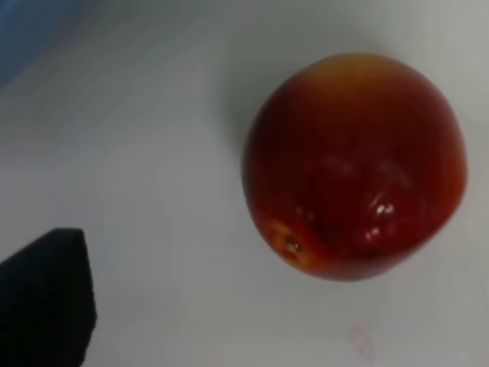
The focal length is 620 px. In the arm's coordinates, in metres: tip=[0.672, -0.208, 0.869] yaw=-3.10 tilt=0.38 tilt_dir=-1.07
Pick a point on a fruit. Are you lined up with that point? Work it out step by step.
Fruit: at (354, 167)
Where the gripper would land: (383, 217)
Offset right in the image ≈ -0.008 m
Offset up in the image ≈ 0.014 m
Image right, in the arm's axes = (cos(yaw), sin(yaw)) = (cos(-3.10), sin(-3.10)) = (-0.999, -0.042)
Image up, in the arm's axes = (-sin(yaw), cos(yaw)) = (0.042, -0.999)
Move = offset right * image right + offset up * image up = -0.008 * (-0.999, -0.042) + 0.014 * (0.042, -0.999) = (0.009, -0.014) m
Target = tip + move = (0.672, -0.208) + (0.009, -0.014) = (0.681, -0.222) m
Length of the move = sqrt(0.009^2 + (-0.014)^2) = 0.017 m
Lined up (within 0.02 m)? 0.017 < 0.02, so yes
